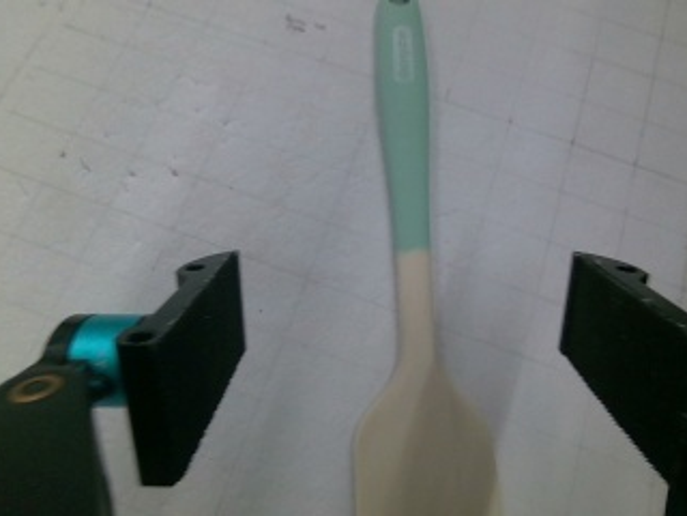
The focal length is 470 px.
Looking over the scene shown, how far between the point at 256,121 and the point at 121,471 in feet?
0.387

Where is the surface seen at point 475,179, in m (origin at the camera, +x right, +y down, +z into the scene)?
(0.046, -0.027, 0.162)

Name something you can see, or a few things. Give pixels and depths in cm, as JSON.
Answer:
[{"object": "spatula", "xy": [408, 162], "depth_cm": 16.3}]

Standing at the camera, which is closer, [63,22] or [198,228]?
[198,228]

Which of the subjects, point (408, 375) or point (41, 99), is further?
point (41, 99)

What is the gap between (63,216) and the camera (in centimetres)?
15.7

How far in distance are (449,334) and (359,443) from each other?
0.043m

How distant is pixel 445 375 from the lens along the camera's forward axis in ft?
0.470

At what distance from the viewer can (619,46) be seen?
0.583ft

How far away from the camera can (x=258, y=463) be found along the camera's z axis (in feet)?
0.449

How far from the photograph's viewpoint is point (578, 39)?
0.585 ft

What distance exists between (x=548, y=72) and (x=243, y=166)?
0.120 m

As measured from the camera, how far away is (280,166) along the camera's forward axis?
0.162 metres

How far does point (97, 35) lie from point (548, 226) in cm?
17.9

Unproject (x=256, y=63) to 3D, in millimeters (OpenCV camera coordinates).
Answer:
(-32, -72, 174)

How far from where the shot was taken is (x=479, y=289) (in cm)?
15.1

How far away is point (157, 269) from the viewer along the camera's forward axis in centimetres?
15.2
